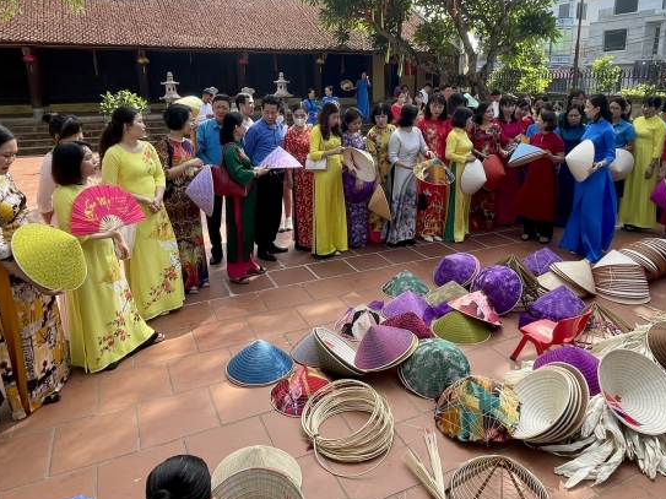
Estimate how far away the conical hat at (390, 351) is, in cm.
305.9
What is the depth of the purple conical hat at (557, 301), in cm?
361.1
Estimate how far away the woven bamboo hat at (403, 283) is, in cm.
409.0
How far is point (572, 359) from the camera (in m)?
2.87
